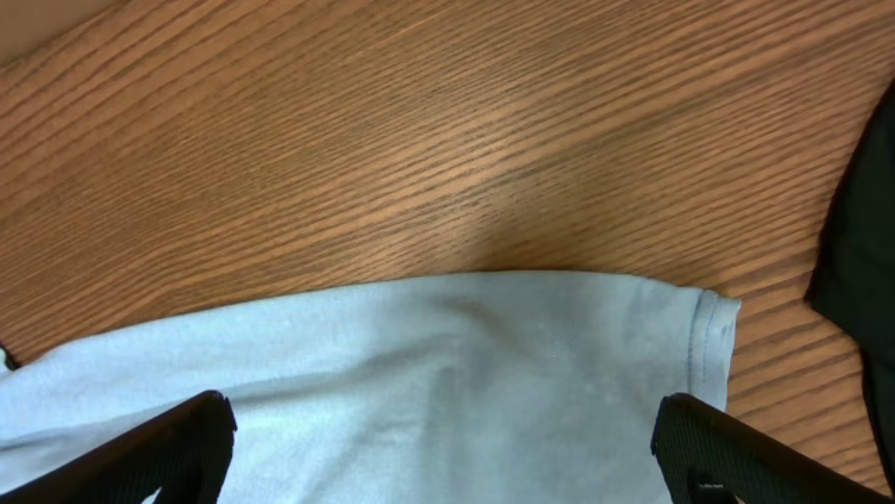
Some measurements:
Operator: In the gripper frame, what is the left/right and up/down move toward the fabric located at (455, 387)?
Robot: 0.5 centimeters to the right, 8.4 centimeters down
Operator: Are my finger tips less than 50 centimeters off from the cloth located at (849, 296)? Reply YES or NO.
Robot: YES
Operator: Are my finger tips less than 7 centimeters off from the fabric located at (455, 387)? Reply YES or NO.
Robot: NO
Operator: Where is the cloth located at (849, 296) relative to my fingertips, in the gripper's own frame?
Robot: 17.4 centimeters to the right, 2.7 centimeters down, 9.7 centimeters forward
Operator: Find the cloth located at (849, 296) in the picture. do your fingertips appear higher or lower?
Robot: lower
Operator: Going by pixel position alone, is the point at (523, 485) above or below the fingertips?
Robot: below
